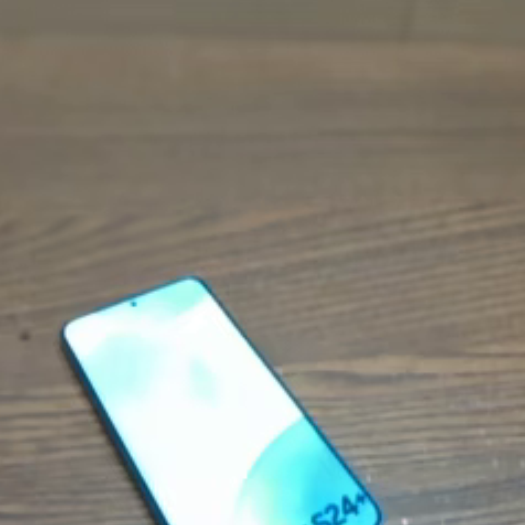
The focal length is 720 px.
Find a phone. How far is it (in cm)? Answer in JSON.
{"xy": [256, 493], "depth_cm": 28.1}
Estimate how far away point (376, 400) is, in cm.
33.7
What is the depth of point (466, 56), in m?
0.68
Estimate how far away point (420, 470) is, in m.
0.31
